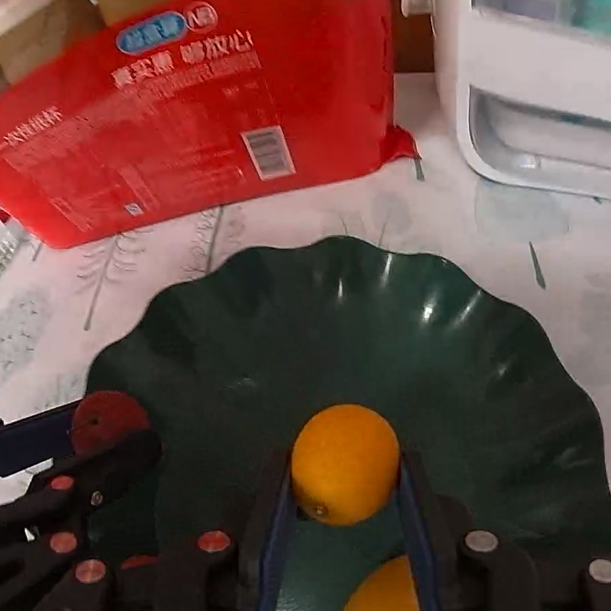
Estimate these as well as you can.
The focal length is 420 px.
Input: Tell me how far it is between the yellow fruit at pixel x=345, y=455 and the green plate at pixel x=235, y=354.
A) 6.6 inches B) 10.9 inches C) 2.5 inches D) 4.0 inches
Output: D)
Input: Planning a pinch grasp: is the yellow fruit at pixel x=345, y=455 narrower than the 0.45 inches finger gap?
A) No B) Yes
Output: A)
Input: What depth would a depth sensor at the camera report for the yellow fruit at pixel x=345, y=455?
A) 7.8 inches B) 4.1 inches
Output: B)
